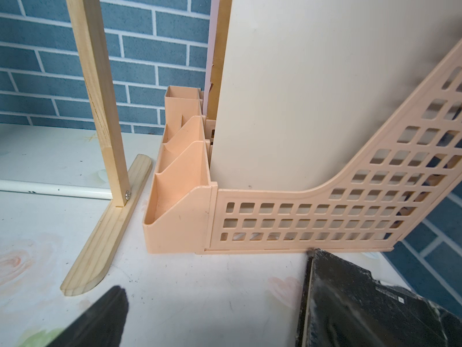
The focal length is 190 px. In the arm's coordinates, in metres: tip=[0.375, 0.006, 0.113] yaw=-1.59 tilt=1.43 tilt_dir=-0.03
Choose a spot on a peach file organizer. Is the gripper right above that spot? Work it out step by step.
Peach file organizer: at (359, 212)
Where the gripper would land: below the image
Error right in the image ≈ 0.165 m
Error up in the image ≈ 0.113 m
Image right, in the arm's axes = (cos(yaw), sin(yaw)) = (cos(-1.59), sin(-1.59)) = (-0.019, -1.000)
Image up, in the arm's axes = (-sin(yaw), cos(yaw)) = (1.000, -0.019)
Move = error right × image right + error up × image up = 0.165 × (-0.019, -1.000) + 0.113 × (1.000, -0.019) = (0.110, -0.167) m
New position = tip + move = (0.375, 0.006) + (0.110, -0.167) = (0.485, -0.161) m
Distance to move = √(0.110² + (-0.167)²) = 0.200 m
Lined up (within 0.02 m)? 0.200 ≥ 0.02, so no
